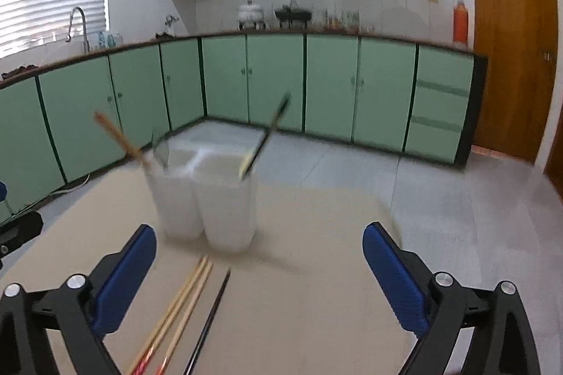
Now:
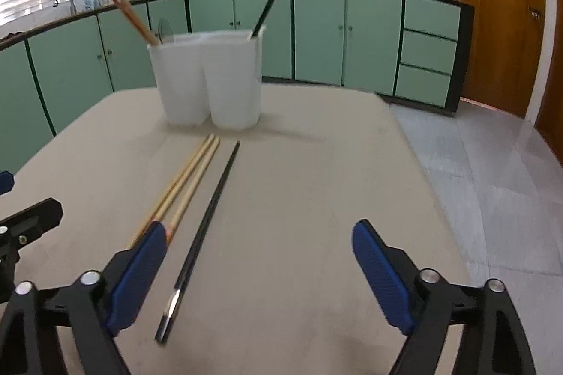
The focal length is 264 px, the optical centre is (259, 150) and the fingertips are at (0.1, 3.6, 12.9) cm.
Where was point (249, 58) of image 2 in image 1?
[241, 197]
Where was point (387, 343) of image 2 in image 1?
out of view
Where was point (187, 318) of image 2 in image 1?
out of view
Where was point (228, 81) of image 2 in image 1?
[221, 214]
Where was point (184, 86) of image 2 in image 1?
[179, 208]
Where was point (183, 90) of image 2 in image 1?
[178, 211]
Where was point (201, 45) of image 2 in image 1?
[194, 177]
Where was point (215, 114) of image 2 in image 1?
[210, 236]
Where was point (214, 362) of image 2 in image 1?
out of view
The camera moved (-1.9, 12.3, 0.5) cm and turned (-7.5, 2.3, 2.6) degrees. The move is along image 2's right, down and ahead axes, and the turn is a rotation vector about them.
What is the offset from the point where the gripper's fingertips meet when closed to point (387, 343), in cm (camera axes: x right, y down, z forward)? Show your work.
Same point in image 1: out of view, so can't triangulate
Depth ≈ 11.6 cm
Right of the camera ≈ 8.0 cm
Down from the camera ≈ 11.9 cm
From the fingertips = (right, down, depth) − fingertips = (8.0, 11.9, 11.6) − (0.1, 3.6, 12.9) = (7.9, 8.3, -1.3) cm
Between the fingers? no
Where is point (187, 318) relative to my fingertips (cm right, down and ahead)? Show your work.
Same point in image 1: out of view, so can't triangulate
Depth ≈ 14.3 cm
Right of the camera ≈ -4.7 cm
Down from the camera ≈ 11.0 cm
From the fingertips = (right, down, depth) − fingertips = (-4.7, 11.0, 14.3) − (0.1, 3.6, 12.9) = (-4.8, 7.4, 1.4) cm
Between the fingers? no
